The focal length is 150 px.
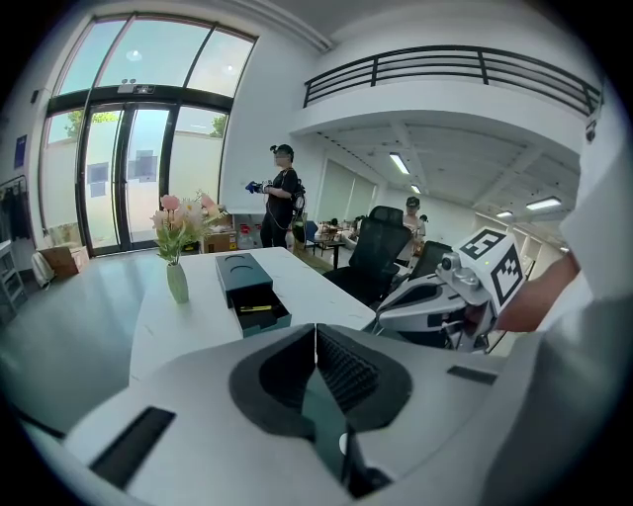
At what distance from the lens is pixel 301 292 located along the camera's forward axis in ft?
1.822

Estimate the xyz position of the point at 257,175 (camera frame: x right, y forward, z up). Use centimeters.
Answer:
(-110.6, 259.1, 144.5)

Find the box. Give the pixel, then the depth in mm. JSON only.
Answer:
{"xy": [245, 279], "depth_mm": 447}

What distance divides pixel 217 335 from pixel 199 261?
1.465 feet

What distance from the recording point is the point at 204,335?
0.291m

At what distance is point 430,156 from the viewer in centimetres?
246.3

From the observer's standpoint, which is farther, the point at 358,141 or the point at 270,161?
the point at 358,141

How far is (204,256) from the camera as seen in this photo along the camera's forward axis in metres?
0.651

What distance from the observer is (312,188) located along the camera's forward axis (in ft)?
11.827

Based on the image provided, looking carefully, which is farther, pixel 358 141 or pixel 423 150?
pixel 358 141

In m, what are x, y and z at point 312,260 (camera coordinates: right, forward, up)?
(-0.076, 3.383, -0.227)

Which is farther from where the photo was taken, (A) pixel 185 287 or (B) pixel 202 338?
(A) pixel 185 287

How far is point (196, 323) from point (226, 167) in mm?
2775

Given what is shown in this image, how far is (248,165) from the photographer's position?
7.913 ft

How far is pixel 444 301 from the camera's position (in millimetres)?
134

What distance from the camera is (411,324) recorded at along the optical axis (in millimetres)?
145

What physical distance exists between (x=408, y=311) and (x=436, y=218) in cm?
570.2

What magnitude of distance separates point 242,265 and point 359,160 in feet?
16.723
